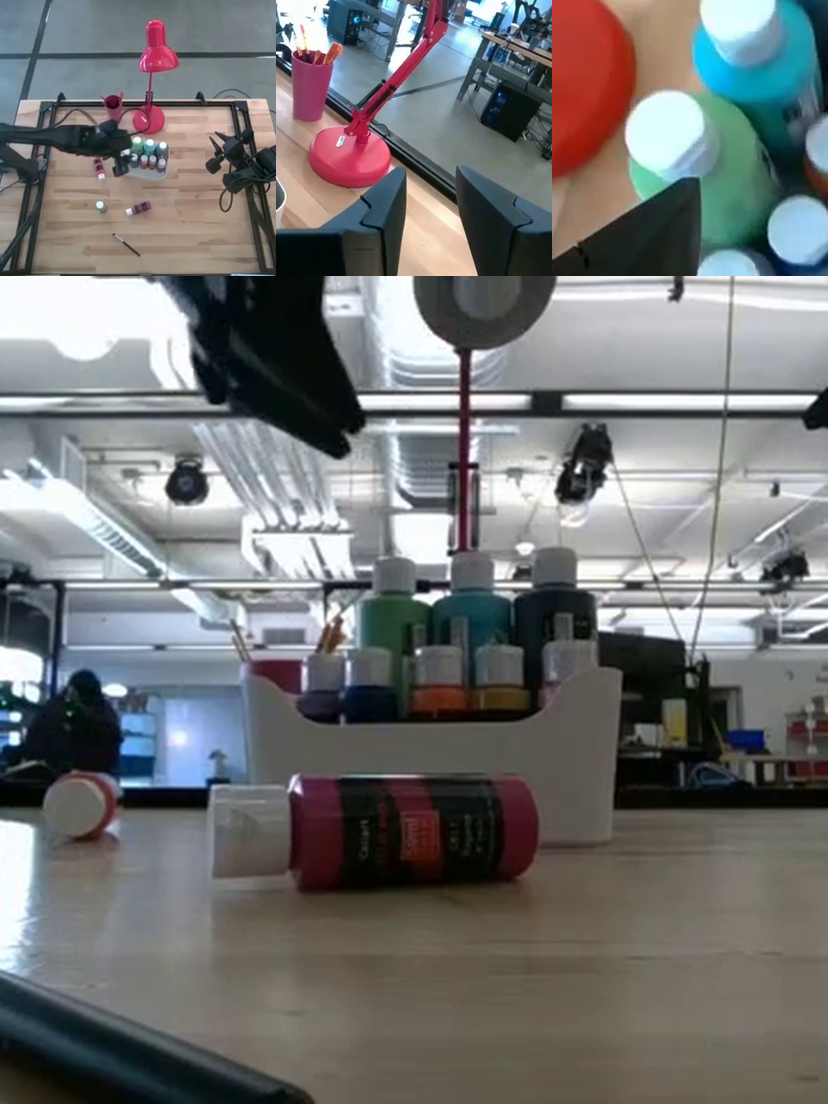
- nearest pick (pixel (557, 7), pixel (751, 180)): pixel (751, 180)
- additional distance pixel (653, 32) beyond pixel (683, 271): 29.5 cm
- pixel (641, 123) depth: 18.0 cm
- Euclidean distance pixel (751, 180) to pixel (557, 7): 24.4 cm
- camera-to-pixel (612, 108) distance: 36.1 cm
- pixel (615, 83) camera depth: 36.0 cm
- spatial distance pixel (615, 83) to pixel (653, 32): 5.5 cm
